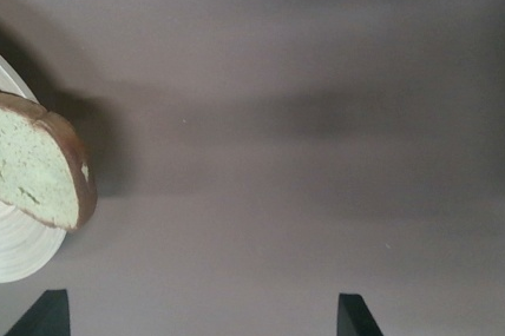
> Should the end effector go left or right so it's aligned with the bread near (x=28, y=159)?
Should be left.
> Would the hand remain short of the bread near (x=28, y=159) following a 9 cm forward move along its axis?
Yes.
